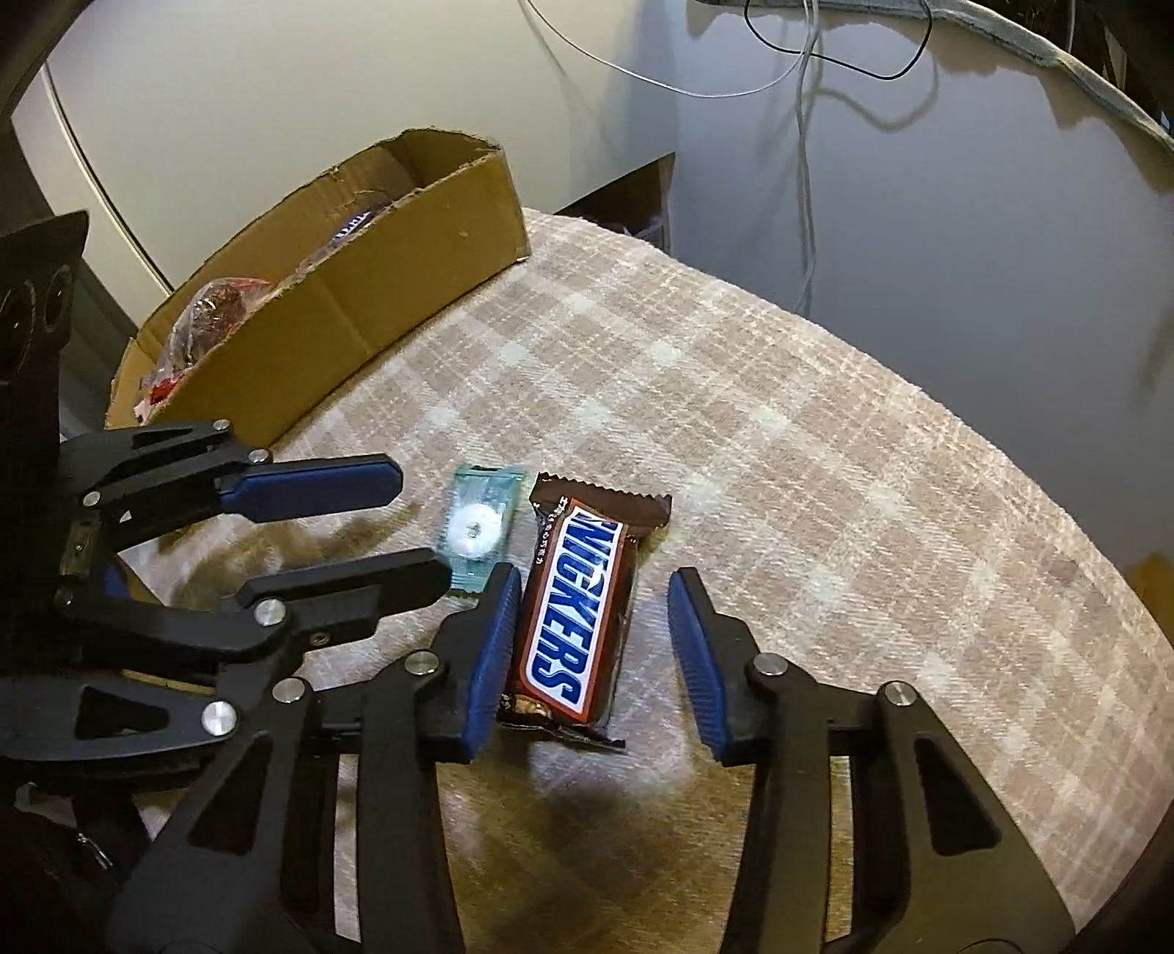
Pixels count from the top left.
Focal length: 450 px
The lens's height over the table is 5.1 in.
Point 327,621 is 2.0 in above the table.
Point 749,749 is 1.9 in above the table.
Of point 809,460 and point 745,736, point 809,460 is lower.
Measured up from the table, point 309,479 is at 1.6 in.
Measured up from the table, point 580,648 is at 0.6 in.
